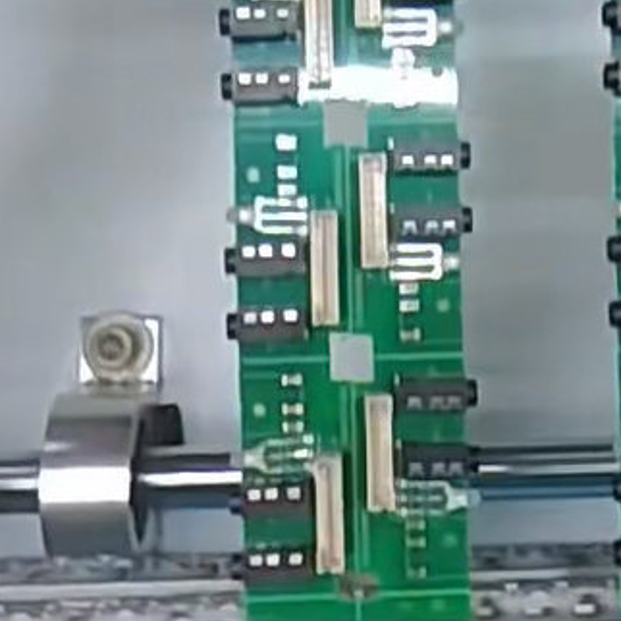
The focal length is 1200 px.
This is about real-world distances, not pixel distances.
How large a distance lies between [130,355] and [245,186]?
108 millimetres

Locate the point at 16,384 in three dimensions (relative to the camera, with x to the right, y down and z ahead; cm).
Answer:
(-8.1, 2.0, 33.9)

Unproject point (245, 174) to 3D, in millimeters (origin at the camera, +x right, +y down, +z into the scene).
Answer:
(-12, -25, 222)

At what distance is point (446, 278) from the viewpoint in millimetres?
222

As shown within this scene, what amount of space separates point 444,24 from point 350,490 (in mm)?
88

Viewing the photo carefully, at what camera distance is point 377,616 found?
225 millimetres

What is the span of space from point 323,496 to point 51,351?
0.144 metres

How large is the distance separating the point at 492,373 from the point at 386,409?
0.106m

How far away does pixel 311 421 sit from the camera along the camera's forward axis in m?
0.222

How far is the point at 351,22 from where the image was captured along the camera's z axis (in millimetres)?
219

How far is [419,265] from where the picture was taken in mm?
222

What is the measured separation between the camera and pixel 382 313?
0.733 ft

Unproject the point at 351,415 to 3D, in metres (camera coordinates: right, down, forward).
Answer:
(0.008, 0.019, 0.224)

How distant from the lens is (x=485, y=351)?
32.1cm

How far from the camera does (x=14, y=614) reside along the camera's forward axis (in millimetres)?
229

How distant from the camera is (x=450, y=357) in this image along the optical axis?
8.82 inches
